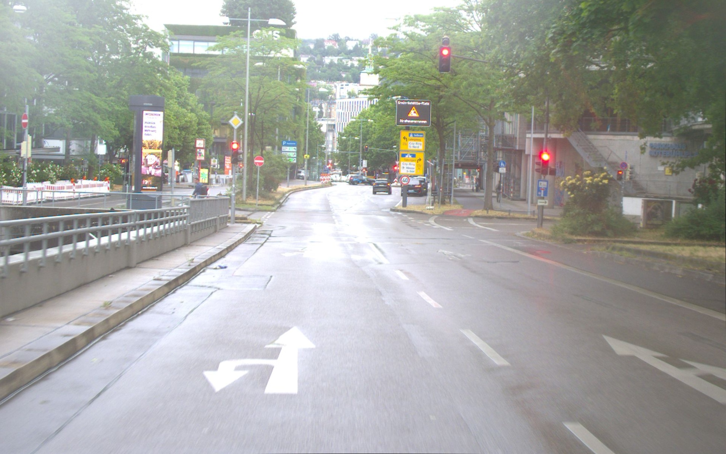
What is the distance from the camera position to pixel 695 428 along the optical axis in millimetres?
8539

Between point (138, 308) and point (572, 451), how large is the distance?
8.81 meters

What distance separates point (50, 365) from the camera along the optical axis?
34.9 ft

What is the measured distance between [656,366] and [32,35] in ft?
209

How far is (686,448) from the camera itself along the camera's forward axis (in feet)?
25.8

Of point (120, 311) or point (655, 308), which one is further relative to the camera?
point (655, 308)

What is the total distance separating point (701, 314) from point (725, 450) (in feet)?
30.7

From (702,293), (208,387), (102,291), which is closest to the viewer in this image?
(208,387)

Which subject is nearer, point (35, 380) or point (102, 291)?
point (35, 380)

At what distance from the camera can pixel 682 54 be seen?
149ft

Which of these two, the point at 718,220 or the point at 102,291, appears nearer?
the point at 102,291

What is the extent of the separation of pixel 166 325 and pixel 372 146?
212ft

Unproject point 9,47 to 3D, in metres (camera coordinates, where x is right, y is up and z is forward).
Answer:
(-17.14, 8.49, 63.19)

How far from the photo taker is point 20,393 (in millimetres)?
9561

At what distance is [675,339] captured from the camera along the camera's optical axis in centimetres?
1394

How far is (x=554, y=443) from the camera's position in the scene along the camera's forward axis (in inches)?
312

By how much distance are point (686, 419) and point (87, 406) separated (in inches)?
161

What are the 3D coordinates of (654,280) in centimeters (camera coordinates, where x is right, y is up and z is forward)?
(533, -105, 2348)

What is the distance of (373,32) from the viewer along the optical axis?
78.0 meters

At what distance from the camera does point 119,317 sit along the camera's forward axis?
555 inches

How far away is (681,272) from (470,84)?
42.9 meters

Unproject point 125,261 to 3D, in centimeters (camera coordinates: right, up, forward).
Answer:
(-381, -63, 2097)

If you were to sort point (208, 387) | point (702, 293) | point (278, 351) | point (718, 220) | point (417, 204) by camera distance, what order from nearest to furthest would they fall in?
point (208, 387), point (278, 351), point (702, 293), point (718, 220), point (417, 204)
